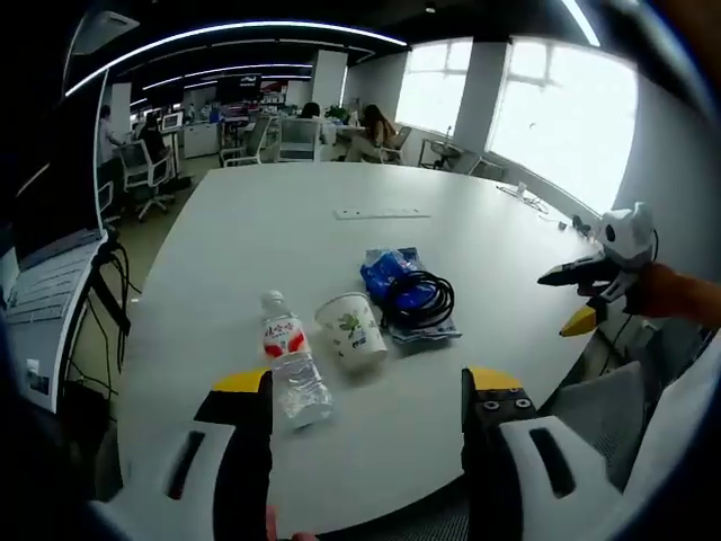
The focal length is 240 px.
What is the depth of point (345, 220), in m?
0.587
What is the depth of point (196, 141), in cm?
363.4
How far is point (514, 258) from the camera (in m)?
0.586
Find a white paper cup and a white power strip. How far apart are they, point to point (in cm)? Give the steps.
White paper cup: at (346, 320), depth ≈ 26.6 cm
White power strip: at (341, 213), depth ≈ 60.9 cm
Gap in the image plane ≈ 20.8 cm
Depth gap = 60.9 - 26.6 = 34.3 cm
Distance = √(gap in the image plane² + depth gap²) = √(20.8² + 34.3²) = 40.1 cm
